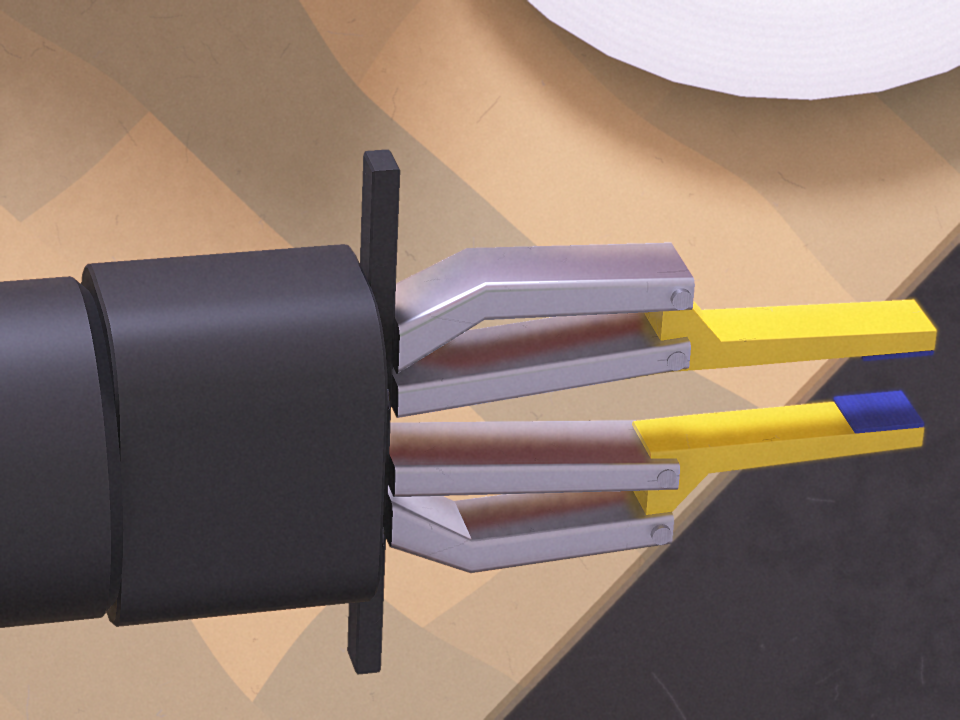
<question>Can you tell if pixel <543, 336> is closer to the camera than pixel <598, 232>? Return a boolean.</question>
<answer>true</answer>
<question>distance from pixel <598, 232> to pixel <53, 161>? Reply in plain English.</question>
<answer>About 15.9cm, straight-line.</answer>
<question>What is the distance between the camera and pixel <907, 36>? Reply in plain English.</question>
<answer>Depth: 97.9cm.</answer>
<question>Distance from camera to pixel <53, 161> minus distance to pixel <843, 425>: what is it? Reply in plain English.</question>
<answer>21.9cm more distance.</answer>
<question>What is the depth value of pixel <717, 487>? Reply in plain English.</question>
<answer>96.9cm from the camera.</answer>
<question>How far into the scene is pixel <589, 250>, counting from the camera? Reply in plain English.</question>
<answer>Roughly 73.4cm.</answer>
